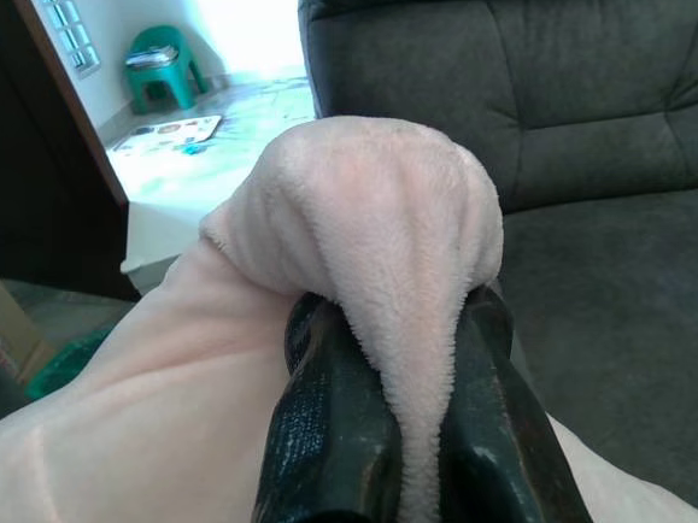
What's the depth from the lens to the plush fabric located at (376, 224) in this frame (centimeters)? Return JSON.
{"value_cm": 6.7}

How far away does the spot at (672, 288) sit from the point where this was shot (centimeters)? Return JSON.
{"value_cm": 56.2}

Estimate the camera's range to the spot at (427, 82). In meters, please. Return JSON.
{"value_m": 0.714}

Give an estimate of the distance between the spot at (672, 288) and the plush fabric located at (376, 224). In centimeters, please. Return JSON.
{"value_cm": 62.2}

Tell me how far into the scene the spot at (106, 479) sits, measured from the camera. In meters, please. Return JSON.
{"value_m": 0.105}

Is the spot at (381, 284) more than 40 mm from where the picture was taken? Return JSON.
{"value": true}

